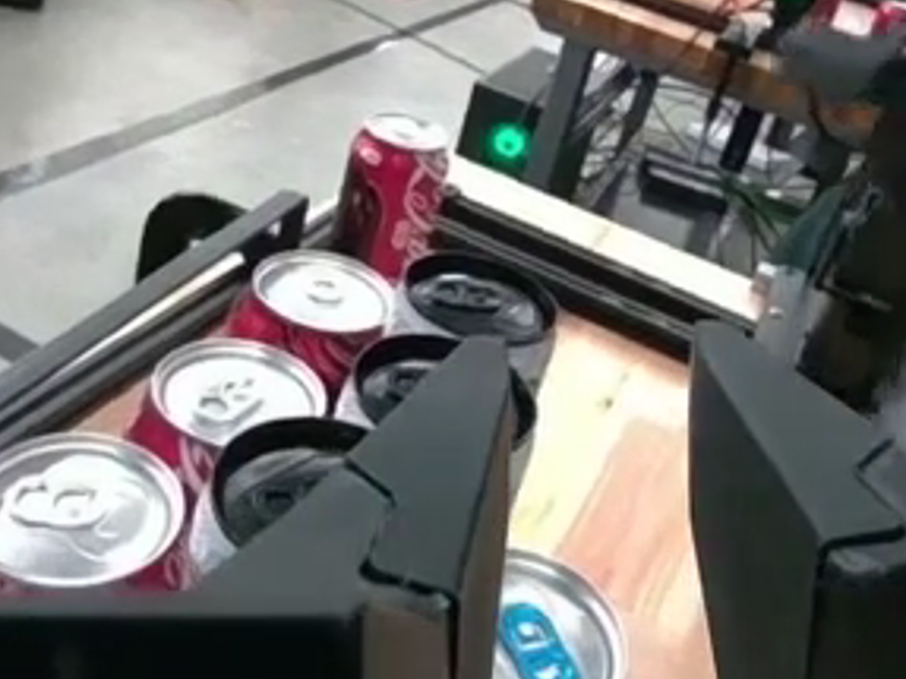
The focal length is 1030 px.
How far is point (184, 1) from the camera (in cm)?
398.7
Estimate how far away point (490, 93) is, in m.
2.41
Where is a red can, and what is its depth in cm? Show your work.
Pixel: (393, 181)
Endpoints: (341, 184), (437, 206)
Span in pixels = √((437 - 341)² + (206 - 184)²) = 98 px
Real span ≈ 6.4 cm
Distance = focal length · real span / span in pixels = 1030 · 6.4 / 98 = 67.3 cm
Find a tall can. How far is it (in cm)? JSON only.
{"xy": [563, 645], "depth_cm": 25.0}
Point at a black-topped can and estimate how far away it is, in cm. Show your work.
Pixel: (471, 295)
Endpoints: (406, 278), (554, 342)
Span in pixels = √((554 - 406)² + (342 - 278)²) = 161 px
Real span ≈ 5.5 cm
Distance = focal length · real span / span in pixels = 1030 · 5.5 / 161 = 35.2 cm
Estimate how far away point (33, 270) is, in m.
2.16
